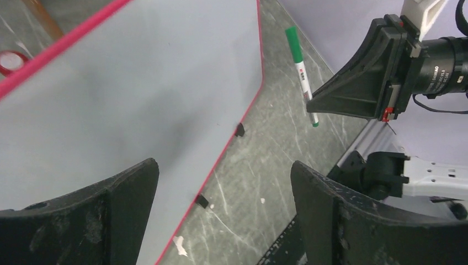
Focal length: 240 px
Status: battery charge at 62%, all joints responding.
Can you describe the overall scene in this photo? A large white board with a reddish edge stands over a speckled grey surface, with two dark gripper fingers at the bottom of the view. On the right, a black gripper on another robot arm holds a marker. Pale, purplish material fills the background on the right.
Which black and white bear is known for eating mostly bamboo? The giant panda
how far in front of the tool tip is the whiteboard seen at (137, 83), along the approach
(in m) 0.093 m.
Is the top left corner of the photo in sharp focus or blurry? The top left corner looks blurry.
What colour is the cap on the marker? The marker's cap is green.
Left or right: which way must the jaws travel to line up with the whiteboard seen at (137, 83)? Left.
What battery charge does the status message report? The battery charge is reported as 62%.
